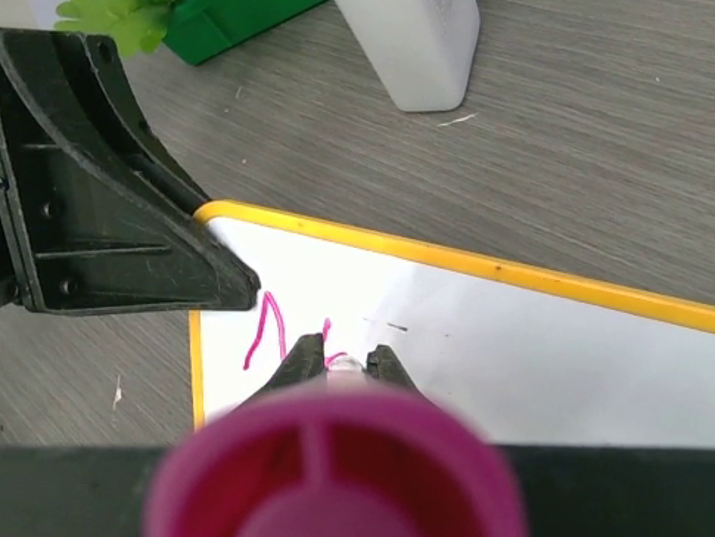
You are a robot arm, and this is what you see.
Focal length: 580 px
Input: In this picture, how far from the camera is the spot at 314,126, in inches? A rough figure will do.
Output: I'd estimate 16 inches.
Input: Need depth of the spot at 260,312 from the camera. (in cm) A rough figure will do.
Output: Roughly 22 centimetres from the viewpoint.
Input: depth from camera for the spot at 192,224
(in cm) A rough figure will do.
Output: The depth is 21 centimetres.
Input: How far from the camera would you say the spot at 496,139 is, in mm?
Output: It's 347 millimetres away.
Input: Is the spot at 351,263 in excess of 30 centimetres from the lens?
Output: nope
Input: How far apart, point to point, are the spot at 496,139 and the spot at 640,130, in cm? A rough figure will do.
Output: I get 8 centimetres.
